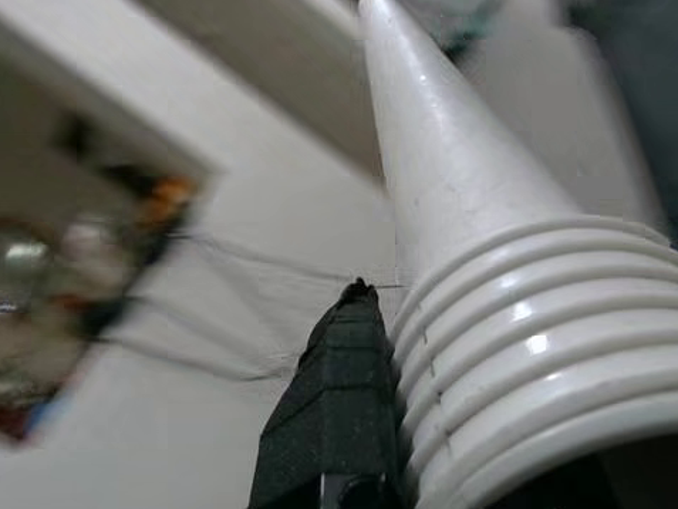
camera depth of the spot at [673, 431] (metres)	0.072
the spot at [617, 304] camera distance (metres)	0.078
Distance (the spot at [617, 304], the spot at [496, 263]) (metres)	0.022
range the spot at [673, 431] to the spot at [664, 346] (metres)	0.013
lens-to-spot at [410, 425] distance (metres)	0.068
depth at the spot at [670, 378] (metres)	0.075
